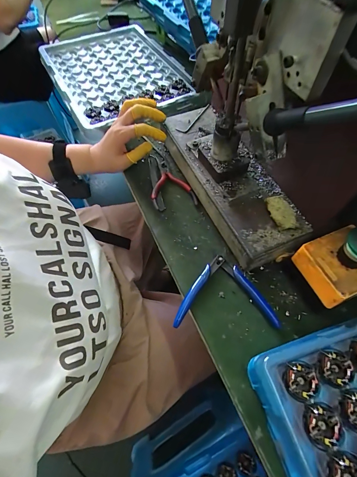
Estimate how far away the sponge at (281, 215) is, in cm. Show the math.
Edges: (270, 196), (293, 229)
True size across the view ≈ 5.1 cm
Size in pixels = √((293 - 270)² + (229 - 196)²) = 40 px
Focal length ≈ 250 px
Distance from the camera = focal length · true size / size in pixels = 250 · 5.1 / 40 = 31.9 cm
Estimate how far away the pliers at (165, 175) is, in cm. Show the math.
Edges: (160, 156), (160, 211)
True size across the view ≈ 9.3 cm
Size in pixels = 211 - 156 = 55 px
Distance from the camera = focal length · true size / size in pixels = 250 · 9.3 / 55 = 42.3 cm
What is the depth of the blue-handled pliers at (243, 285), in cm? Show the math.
Edges: (172, 324), (280, 324)
True size across the view ≈ 13.9 cm
Size in pixels = 280 - 172 = 108 px
Distance from the camera = focal length · true size / size in pixels = 250 · 13.9 / 108 = 32.2 cm
